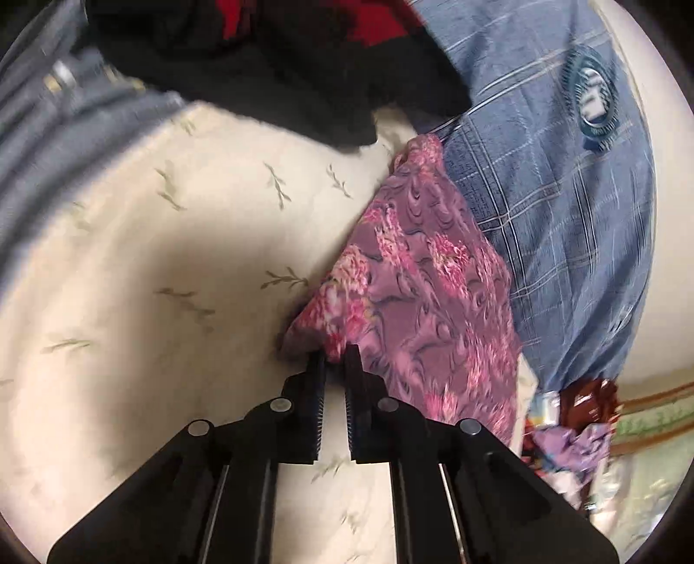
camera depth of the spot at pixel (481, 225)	33.3 cm
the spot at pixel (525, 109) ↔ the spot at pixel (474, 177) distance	12.2 cm
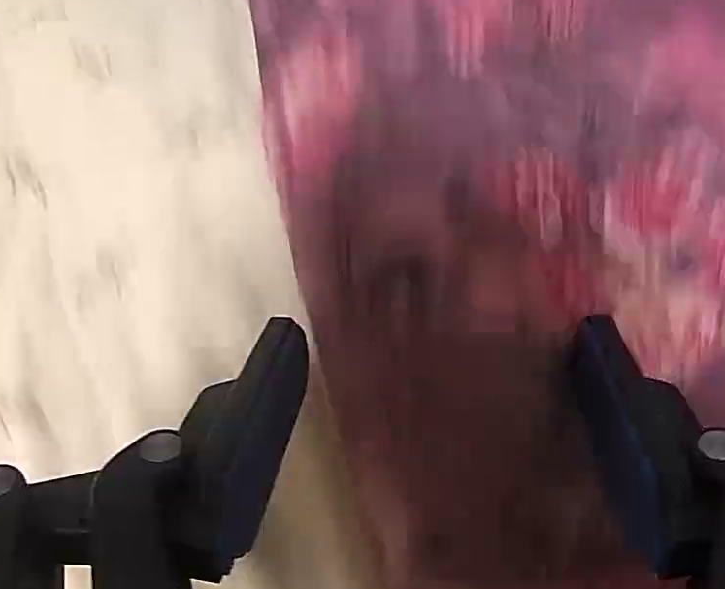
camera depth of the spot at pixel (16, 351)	14.2 cm
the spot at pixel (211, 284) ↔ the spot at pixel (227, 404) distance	6.2 cm
